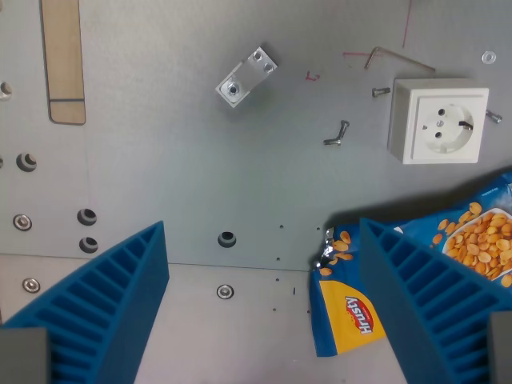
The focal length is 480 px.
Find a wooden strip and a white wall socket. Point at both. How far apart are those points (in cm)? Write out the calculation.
Wooden strip: at (62, 60), depth ≈ 33.0 cm
White wall socket: at (438, 120), depth ≈ 33.1 cm
Offset in the image plane ≈ 25.8 cm
Depth offset = 33.1 - 33.0 = 0.1 cm
Total distance = √(offset in the image plane² + depth offset²) = √(25.8² + 0.1²) = 25.8 cm
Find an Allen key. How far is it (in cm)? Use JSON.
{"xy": [410, 60], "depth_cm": 33.5}
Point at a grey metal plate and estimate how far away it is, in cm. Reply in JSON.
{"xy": [200, 175], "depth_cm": 36.7}
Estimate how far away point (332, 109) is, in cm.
34.8
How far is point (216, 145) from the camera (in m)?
0.36
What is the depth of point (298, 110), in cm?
34.8
